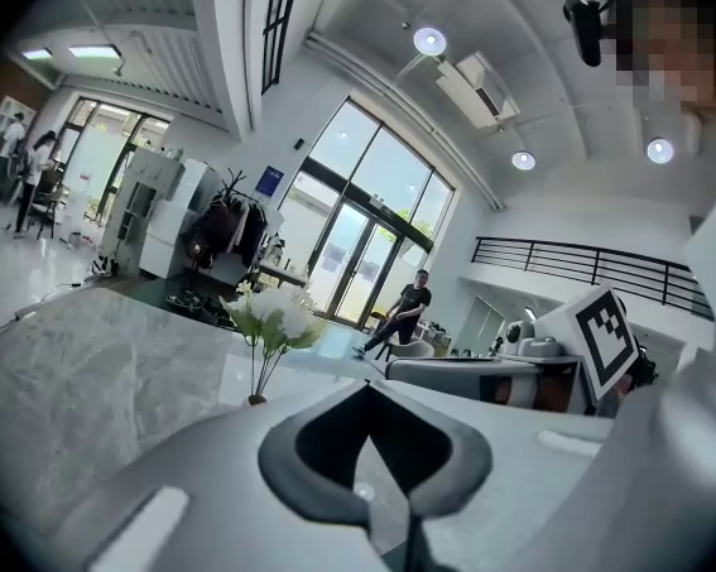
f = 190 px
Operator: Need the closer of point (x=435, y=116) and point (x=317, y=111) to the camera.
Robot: point (x=317, y=111)
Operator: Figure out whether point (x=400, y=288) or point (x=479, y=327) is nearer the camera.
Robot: point (x=400, y=288)
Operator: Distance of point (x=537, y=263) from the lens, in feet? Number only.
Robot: 10.7
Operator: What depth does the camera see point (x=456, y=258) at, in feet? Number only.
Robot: 15.3
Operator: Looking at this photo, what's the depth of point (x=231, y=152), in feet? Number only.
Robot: 7.9
